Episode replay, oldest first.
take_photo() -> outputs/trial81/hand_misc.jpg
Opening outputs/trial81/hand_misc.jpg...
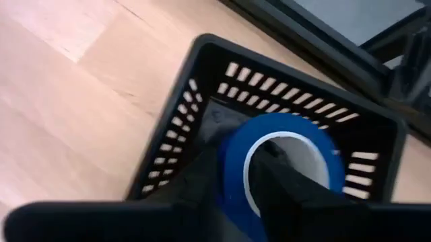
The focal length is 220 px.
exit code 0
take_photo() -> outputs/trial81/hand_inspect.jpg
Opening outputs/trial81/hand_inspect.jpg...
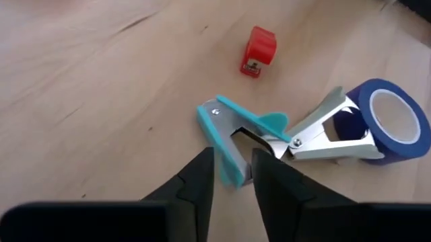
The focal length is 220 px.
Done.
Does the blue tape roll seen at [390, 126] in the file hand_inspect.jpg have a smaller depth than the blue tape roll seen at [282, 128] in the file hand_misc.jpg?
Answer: no
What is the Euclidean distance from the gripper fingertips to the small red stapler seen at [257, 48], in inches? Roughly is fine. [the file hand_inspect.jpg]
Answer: about 3 in
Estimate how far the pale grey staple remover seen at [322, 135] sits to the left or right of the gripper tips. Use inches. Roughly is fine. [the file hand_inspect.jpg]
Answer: right by 2 in
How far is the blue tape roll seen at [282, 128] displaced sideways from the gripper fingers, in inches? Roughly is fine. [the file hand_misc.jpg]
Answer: right by 1 in
